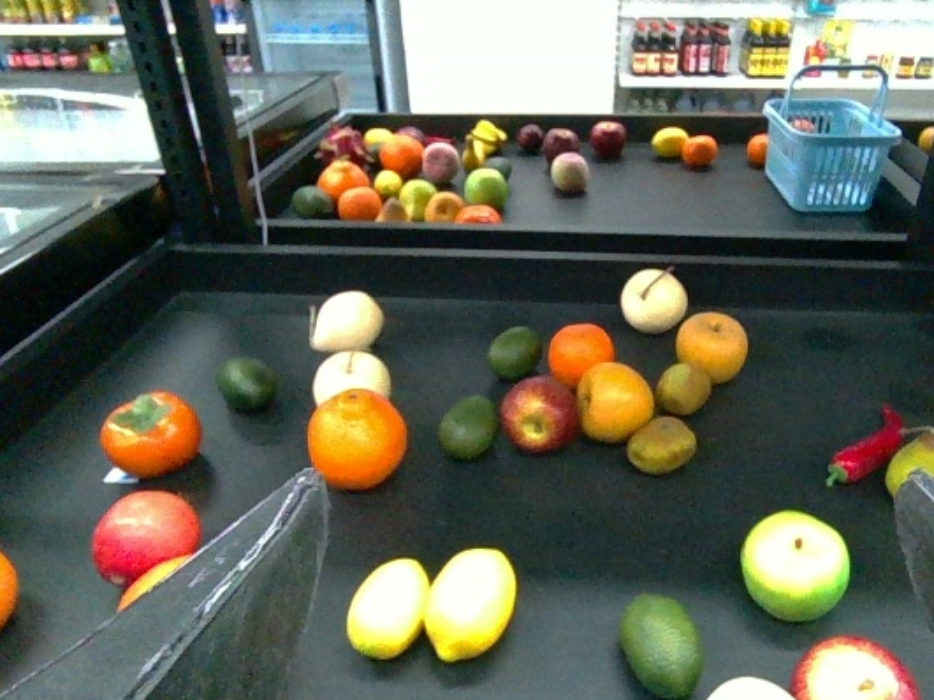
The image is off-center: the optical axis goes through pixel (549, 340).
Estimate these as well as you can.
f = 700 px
Can you work out the 3D position of the avocado relative to the camera? Please use x right, y down, z forward and give the numbers in cm.
[7.9, 21.7, 49.5]

